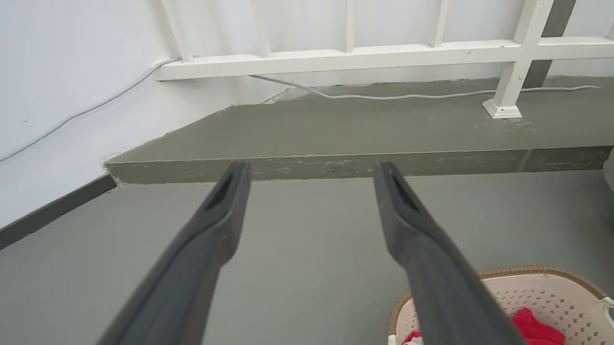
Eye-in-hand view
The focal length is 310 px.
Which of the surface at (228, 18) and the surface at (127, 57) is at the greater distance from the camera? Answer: the surface at (228, 18)
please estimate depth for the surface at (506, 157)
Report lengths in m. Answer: 0.709 m
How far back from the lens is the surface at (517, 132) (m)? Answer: 0.738 m
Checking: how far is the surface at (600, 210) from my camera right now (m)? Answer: 0.645 m
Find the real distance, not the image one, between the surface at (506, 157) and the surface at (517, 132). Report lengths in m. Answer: 0.082 m
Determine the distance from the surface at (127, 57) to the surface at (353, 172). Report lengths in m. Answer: 0.583 m
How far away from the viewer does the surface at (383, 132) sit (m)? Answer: 0.773 m
